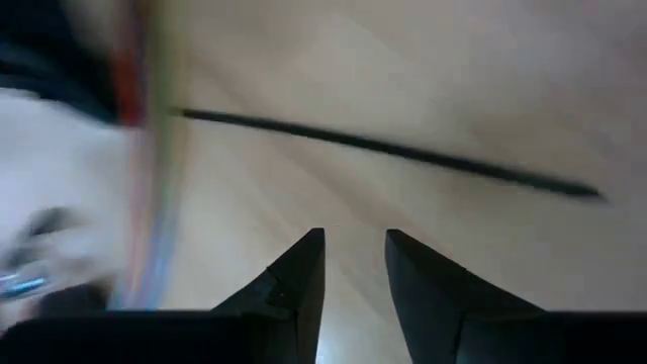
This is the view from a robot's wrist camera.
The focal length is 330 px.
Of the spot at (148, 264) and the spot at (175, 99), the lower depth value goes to the spot at (175, 99).
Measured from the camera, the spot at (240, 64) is 0.18 metres away.
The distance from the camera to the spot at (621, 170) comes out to 0.10 metres.
